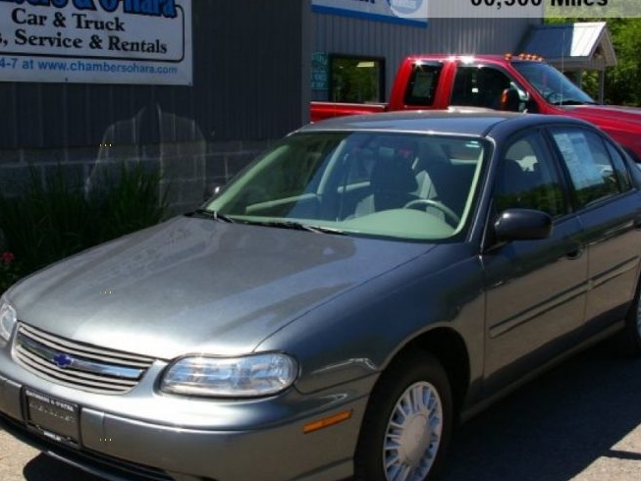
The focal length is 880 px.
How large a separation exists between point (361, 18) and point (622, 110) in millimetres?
5911

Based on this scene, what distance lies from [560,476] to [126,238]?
8.13 ft

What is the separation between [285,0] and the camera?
31.2ft

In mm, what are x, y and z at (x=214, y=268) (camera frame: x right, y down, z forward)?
(-465, 123, 3873)

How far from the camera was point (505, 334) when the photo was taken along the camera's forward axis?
13.8 feet

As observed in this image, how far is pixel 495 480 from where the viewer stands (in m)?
4.10

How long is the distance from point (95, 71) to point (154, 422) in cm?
515

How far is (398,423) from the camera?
140 inches

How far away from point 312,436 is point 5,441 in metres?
2.04

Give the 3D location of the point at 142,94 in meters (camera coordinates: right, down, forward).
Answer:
(-1.63, -1.34, 8.09)

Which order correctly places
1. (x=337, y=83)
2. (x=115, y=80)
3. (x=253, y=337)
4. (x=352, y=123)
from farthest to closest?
(x=337, y=83) → (x=115, y=80) → (x=352, y=123) → (x=253, y=337)

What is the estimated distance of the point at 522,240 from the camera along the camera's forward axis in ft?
14.1

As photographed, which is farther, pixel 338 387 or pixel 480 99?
pixel 480 99

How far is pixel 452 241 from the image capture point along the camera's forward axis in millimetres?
4053

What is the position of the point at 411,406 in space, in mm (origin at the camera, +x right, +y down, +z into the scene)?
(372, 679, 3623)

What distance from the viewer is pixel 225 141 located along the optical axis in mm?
8987

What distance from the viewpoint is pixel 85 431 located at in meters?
3.25

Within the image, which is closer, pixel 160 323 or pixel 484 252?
pixel 160 323

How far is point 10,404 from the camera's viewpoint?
3.56 metres

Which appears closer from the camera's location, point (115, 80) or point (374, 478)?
point (374, 478)

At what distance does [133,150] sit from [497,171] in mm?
4481

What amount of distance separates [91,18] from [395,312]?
5.08 meters

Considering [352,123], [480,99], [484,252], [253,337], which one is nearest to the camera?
[253,337]
